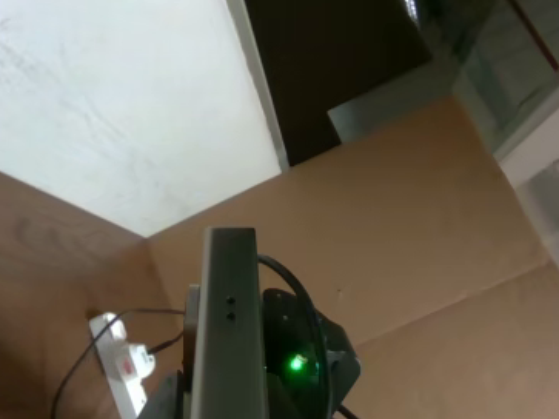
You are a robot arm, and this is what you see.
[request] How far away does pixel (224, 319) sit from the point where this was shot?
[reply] About 8.8cm.
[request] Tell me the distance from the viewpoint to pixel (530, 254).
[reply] Estimated at 99.3cm.
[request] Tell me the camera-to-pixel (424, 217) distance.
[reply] 103.8cm.
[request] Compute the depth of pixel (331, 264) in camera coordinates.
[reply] Depth: 104.3cm.
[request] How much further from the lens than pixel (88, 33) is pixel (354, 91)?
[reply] Around 57.8cm, I think.
